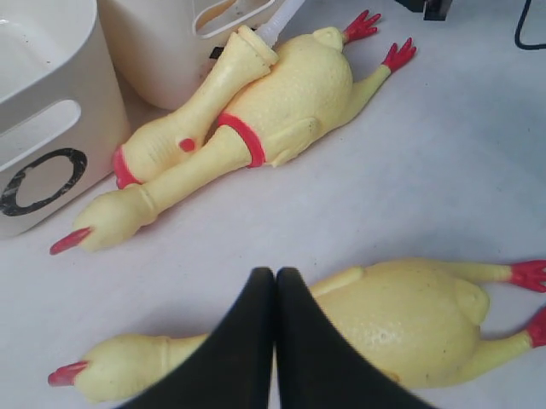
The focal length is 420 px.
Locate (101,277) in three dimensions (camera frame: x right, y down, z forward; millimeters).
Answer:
(-130, 71, 324)

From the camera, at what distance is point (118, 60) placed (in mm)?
343

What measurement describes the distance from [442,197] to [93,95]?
0.29 meters

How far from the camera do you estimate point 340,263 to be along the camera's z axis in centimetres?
34.2

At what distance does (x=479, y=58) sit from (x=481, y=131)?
0.09m

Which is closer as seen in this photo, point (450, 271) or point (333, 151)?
point (450, 271)

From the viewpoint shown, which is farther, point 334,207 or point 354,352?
point 334,207

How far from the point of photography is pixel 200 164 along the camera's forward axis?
1.060 feet

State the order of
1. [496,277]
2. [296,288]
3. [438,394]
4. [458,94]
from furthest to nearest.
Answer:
1. [458,94]
2. [496,277]
3. [438,394]
4. [296,288]

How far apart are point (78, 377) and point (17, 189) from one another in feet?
0.42

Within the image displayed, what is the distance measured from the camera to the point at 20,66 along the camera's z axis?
40.2 centimetres

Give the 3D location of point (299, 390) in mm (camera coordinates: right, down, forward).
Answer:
(4, 31, 63)

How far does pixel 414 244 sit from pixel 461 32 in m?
0.26

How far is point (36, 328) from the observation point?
30.6 centimetres

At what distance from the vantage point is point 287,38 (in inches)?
16.97

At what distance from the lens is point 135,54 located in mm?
316

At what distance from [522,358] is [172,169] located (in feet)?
0.99

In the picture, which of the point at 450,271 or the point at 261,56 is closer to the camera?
the point at 450,271

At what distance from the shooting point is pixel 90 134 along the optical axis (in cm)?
29.5

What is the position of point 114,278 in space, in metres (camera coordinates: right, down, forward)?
(-0.121, 0.071, 0.325)

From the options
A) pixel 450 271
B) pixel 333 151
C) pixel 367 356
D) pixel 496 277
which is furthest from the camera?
pixel 333 151

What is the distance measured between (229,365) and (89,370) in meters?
0.22

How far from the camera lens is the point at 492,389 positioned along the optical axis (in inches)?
12.22
